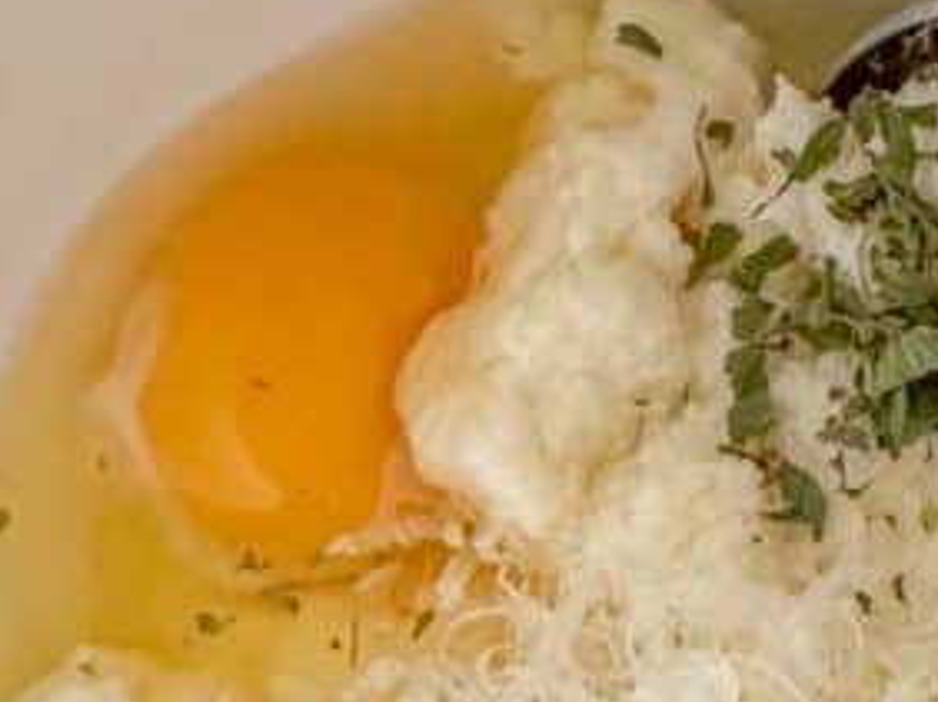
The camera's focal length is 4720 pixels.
For the log: distance between the raw egg at column 291, row 344 and the spot at column 909, row 583? Reply in plain English.
Answer:
The vector from the raw egg at column 291, row 344 to the spot at column 909, row 583 has a length of 67 mm.
Does the raw egg lie beyond 220 mm of the camera?
Answer:
yes
Distance of the spot at column 167, row 68 from the lens? Reply in plain English.
Answer:
The range from the camera to the spot at column 167, row 68 is 454 mm.
What is the direct line distance between the spot at column 91, row 370 and the spot at column 167, row 68? Reply in plain English.
Answer:
The spot at column 167, row 68 lies at a distance from the spot at column 91, row 370 of about 33 mm.
How far does the spot at column 497, row 620 lie from the point of view of this shot? Reply in plain English.
Answer:
Looking through the camera, the spot at column 497, row 620 is about 455 mm away.
What depth does the camera see the spot at column 91, row 370 at? Reply in plain English.
Answer:
Seen from the camera, the spot at column 91, row 370 lies at a depth of 467 mm.
How far off is the spot at column 909, row 583 from whoever took this picture? Reply in plain English.
Answer:
The spot at column 909, row 583 appears at a camera distance of 446 mm.
